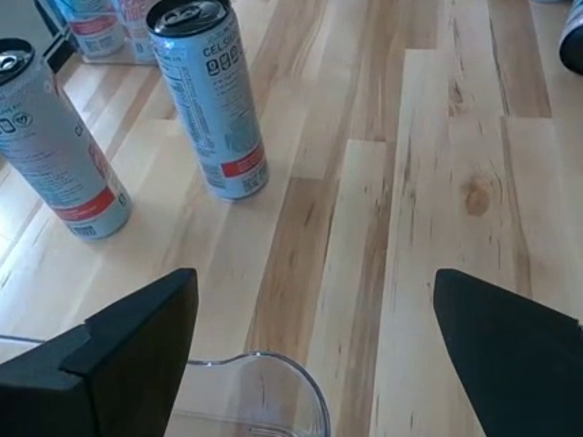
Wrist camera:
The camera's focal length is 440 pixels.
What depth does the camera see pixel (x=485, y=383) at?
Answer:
8.7 cm
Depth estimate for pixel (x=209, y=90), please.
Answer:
28.4 cm
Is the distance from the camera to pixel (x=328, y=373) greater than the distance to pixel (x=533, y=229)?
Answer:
no
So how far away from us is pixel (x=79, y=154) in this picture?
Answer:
31.0 cm
